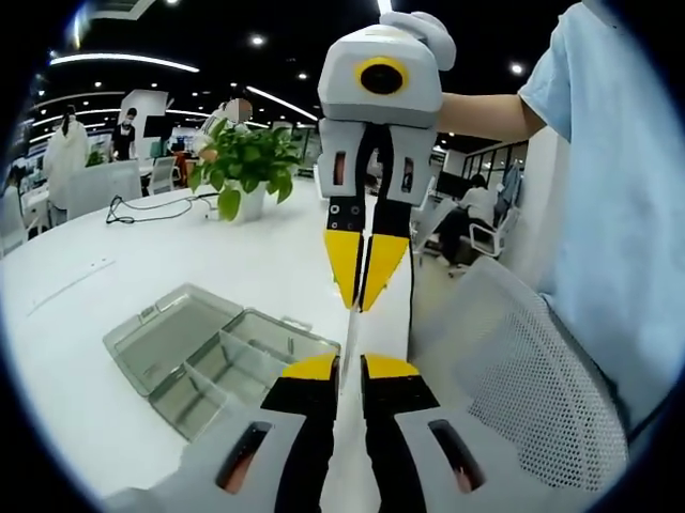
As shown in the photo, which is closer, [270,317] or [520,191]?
[270,317]

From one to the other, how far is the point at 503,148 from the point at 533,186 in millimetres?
2991

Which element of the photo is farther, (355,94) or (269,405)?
(355,94)

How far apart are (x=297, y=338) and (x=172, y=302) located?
17.5 centimetres

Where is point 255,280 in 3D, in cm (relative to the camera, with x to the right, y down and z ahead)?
(-16.0, 4.3, 36.5)

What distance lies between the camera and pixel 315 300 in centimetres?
34.9

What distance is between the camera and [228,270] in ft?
1.219

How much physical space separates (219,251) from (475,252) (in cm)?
269.3

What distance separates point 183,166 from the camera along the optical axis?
9.946 feet

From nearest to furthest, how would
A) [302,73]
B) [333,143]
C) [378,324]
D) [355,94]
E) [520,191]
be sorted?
1. [355,94]
2. [333,143]
3. [378,324]
4. [520,191]
5. [302,73]

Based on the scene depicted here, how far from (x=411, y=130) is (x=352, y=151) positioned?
43mm

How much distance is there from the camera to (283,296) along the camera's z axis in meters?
0.342

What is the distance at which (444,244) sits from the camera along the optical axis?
9.287ft

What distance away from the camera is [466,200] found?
7.679 feet

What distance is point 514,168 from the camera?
2083 mm

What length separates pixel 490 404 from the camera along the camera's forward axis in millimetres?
149

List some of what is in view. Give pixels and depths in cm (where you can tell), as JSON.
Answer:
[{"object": "thin clear plastic divider strip", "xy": [352, 332]}, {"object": "leafy green potted plant", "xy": [241, 160], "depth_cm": 52.6}]

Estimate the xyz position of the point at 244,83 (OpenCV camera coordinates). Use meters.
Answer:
(-2.216, -3.677, 3.411)
